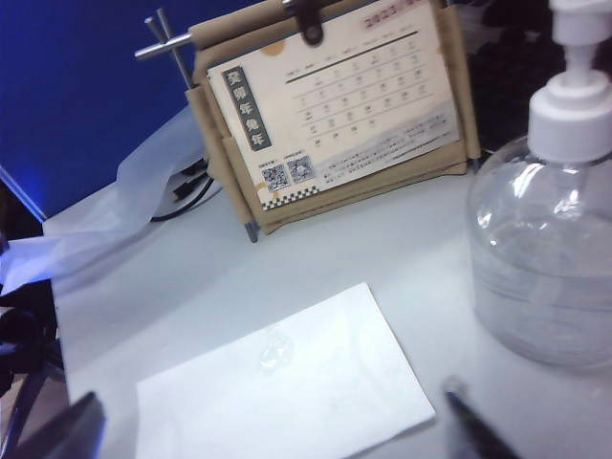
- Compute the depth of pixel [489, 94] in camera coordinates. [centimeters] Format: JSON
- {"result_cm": 35.1}
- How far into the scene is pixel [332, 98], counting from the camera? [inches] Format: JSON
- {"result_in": 12.5}
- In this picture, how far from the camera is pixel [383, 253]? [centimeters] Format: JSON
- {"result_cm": 30.7}
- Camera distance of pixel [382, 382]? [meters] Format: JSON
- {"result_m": 0.238}
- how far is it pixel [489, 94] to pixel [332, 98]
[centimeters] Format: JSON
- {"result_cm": 13.3}
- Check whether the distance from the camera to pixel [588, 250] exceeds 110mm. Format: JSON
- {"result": true}
